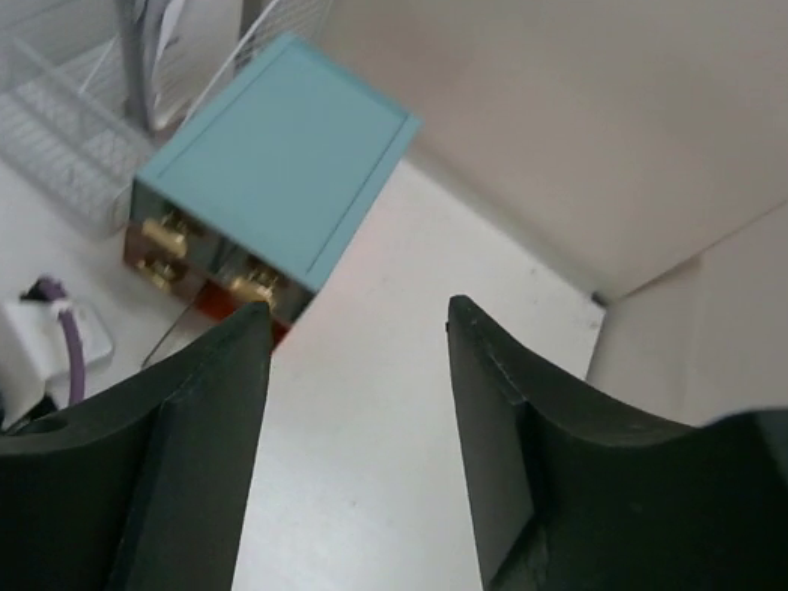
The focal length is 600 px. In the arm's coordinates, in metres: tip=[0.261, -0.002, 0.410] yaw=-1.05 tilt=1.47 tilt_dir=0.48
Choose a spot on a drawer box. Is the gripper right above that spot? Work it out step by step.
Drawer box: pixel (280, 163)
Where the gripper would land: (173, 527)
Error right in the picture ≈ 0.024 m
Error up in the picture ≈ 0.256 m
Picture right, in the arm's axes = (cos(yaw), sin(yaw)) = (cos(-1.05), sin(-1.05)) = (0.498, -0.867)
Picture up, in the arm's axes = (-sin(yaw), cos(yaw)) = (0.867, 0.498)
Move = error right × picture right + error up × picture up = 0.024 × (0.498, -0.867) + 0.256 × (0.867, 0.498) = (0.234, 0.107) m
New position = tip + move = (0.261, -0.002) + (0.234, 0.107) = (0.495, 0.105) m
Distance to move = √(0.234² + 0.107²) = 0.257 m
Lined up (within 0.02 m)? 0.257 ≥ 0.02, so no
